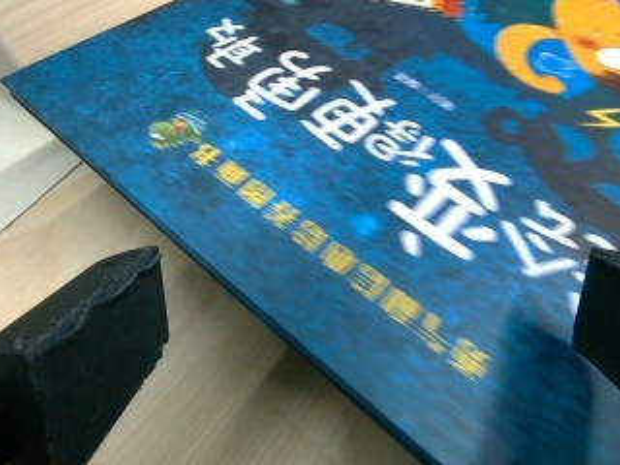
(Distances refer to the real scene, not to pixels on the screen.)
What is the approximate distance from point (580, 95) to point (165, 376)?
0.588 feet

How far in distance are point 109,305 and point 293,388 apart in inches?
3.05

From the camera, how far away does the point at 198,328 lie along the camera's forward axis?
0.454 ft

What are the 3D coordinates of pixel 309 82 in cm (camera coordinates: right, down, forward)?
(0.0, -5.3, 14.9)

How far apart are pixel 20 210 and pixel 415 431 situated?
152 mm

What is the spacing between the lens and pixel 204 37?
16.5cm

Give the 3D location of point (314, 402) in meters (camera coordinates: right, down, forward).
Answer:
(0.002, 0.052, 0.130)

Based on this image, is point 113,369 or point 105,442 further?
point 105,442

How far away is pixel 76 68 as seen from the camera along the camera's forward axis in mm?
144

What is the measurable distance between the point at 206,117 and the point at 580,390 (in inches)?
4.70

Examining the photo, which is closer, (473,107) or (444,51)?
(473,107)

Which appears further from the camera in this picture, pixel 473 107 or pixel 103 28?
pixel 103 28

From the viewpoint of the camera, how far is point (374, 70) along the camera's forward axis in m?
0.159

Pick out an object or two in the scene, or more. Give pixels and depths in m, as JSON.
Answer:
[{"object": "table", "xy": [216, 388], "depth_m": 0.129}, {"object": "blue book", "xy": [388, 194], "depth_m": 0.111}]

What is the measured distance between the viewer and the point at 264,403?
0.420 ft

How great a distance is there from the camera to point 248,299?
9.1cm

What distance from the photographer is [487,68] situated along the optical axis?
0.163m

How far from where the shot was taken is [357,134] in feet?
0.424
